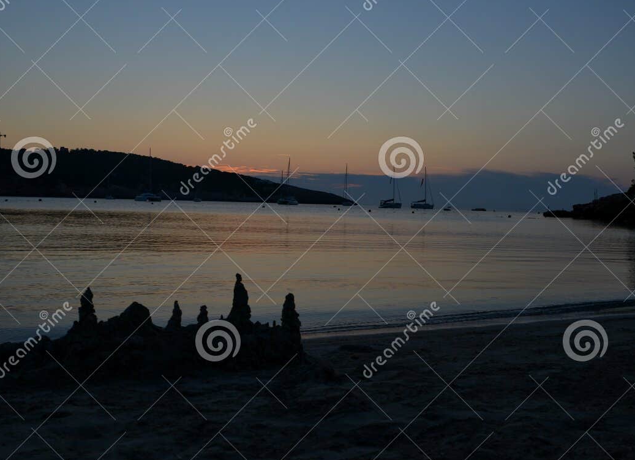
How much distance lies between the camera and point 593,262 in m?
33.2

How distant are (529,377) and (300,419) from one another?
355cm

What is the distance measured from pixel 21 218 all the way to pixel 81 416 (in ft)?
226

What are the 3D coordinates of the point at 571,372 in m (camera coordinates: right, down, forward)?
(3.44, 1.94, 8.46)

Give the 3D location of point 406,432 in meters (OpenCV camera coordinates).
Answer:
(0.85, 1.94, 5.93)

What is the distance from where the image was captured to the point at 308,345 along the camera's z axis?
10.9 m

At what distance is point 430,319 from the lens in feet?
48.6

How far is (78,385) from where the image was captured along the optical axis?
7260 millimetres

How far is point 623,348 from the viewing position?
33.8 ft

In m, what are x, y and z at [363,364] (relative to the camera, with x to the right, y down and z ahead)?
(0.66, 1.94, 8.95)

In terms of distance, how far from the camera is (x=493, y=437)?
5740 mm

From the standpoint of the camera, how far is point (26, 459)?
5.12 m

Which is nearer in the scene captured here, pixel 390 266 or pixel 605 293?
pixel 605 293

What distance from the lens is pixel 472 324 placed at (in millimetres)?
14220

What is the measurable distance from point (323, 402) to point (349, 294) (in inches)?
478

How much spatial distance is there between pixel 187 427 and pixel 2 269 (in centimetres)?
1932

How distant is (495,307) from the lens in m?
17.0

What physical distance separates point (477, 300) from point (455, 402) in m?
11.9

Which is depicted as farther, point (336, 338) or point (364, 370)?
point (336, 338)

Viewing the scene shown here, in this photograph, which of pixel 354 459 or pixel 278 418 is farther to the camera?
pixel 278 418

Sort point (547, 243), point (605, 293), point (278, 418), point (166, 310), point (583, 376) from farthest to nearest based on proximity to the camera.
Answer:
1. point (547, 243)
2. point (605, 293)
3. point (166, 310)
4. point (583, 376)
5. point (278, 418)

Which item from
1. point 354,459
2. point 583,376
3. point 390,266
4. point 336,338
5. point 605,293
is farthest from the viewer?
point 390,266

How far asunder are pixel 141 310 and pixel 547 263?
27.3m
